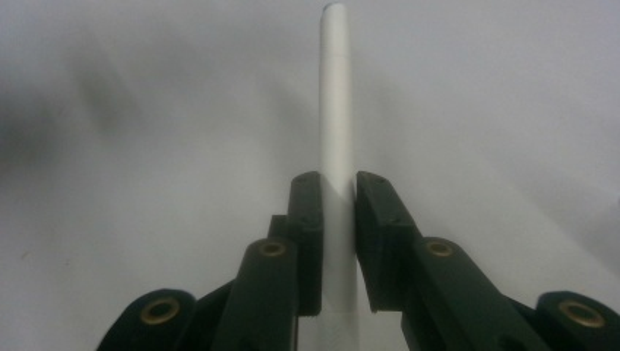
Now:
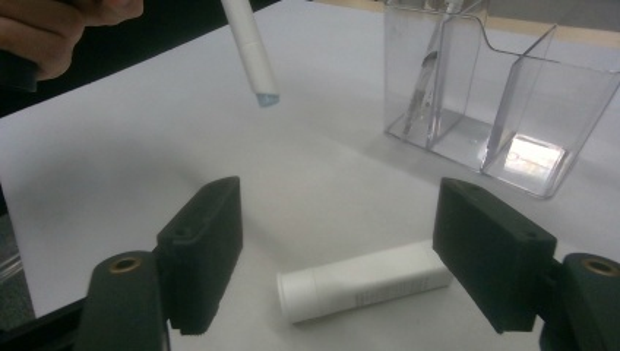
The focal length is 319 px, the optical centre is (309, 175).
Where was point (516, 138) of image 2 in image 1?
out of view
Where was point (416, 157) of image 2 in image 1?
out of view
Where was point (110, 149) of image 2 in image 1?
[129, 110]
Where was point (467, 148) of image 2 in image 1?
out of view
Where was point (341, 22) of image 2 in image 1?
out of view
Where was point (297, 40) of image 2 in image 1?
out of view
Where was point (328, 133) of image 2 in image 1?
[513, 178]
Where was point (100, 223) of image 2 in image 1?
[118, 283]
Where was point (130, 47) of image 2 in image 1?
out of view
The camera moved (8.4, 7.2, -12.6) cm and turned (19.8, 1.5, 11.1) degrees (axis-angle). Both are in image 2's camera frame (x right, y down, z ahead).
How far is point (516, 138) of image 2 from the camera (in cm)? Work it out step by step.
Match in image 1: out of view, so can't triangulate
Depth: about 18.8 cm
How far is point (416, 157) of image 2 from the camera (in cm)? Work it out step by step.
Match in image 1: out of view, so can't triangulate
Depth: about 24.3 cm
